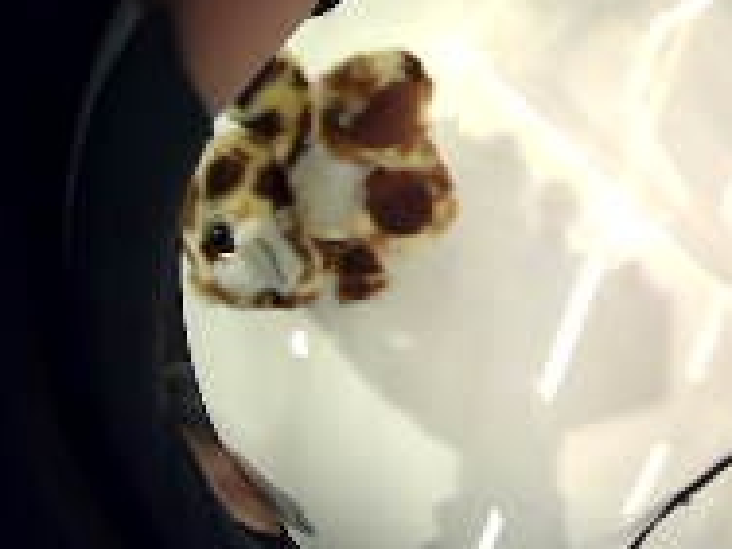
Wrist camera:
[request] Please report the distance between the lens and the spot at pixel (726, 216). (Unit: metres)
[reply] 0.115
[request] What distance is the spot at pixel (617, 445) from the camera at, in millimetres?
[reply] 166
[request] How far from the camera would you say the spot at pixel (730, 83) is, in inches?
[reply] 3.6
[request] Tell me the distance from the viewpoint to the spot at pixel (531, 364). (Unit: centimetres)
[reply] 17.3
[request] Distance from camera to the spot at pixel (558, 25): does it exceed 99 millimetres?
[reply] Yes
